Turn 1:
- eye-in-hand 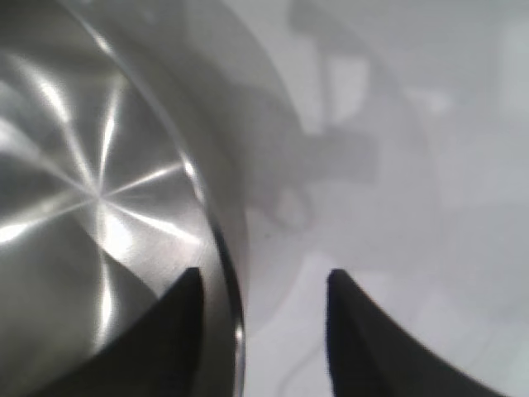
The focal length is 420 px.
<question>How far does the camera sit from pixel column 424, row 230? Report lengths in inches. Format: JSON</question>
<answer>{"answer_in": 8.4}</answer>
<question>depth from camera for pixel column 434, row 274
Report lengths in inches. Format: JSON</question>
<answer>{"answer_in": 8.5}</answer>
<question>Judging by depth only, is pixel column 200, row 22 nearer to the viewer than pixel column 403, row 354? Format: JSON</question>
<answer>{"answer": false}</answer>
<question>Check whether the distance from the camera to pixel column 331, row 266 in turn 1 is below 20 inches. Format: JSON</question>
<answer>{"answer": true}</answer>
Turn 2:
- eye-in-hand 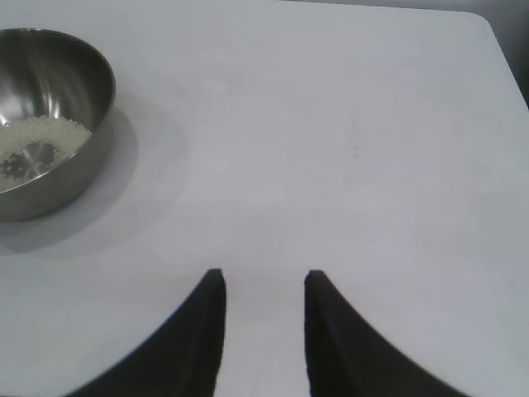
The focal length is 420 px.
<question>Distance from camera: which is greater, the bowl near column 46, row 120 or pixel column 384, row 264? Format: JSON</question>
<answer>{"answer": "bowl near column 46, row 120"}</answer>
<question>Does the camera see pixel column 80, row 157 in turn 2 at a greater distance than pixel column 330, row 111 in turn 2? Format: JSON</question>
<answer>{"answer": false}</answer>
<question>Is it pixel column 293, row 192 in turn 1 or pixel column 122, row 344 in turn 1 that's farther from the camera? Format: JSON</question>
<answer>{"answer": "pixel column 293, row 192 in turn 1"}</answer>
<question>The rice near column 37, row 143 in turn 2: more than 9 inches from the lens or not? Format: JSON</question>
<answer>{"answer": true}</answer>
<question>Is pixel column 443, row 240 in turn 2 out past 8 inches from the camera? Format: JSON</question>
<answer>{"answer": true}</answer>
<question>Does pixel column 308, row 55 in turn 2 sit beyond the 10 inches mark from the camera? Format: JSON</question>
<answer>{"answer": true}</answer>
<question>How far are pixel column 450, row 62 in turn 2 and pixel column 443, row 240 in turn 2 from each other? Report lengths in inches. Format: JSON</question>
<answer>{"answer_in": 10.4}</answer>
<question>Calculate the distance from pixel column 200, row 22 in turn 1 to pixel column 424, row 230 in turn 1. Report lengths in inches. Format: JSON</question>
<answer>{"answer_in": 6.1}</answer>
